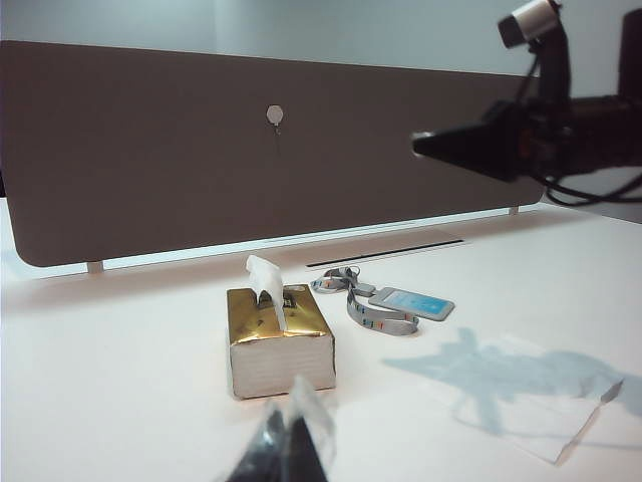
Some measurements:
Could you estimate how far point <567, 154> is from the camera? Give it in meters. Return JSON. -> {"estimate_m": 0.334}
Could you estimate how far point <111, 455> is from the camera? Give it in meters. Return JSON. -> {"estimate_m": 0.360}
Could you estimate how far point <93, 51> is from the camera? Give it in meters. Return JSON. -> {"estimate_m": 0.638}
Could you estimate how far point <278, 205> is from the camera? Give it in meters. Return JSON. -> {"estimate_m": 0.853}
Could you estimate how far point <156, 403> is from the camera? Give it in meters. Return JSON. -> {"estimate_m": 0.422}
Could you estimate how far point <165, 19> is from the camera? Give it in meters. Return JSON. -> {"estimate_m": 3.461}
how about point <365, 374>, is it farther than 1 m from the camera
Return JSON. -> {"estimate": false}
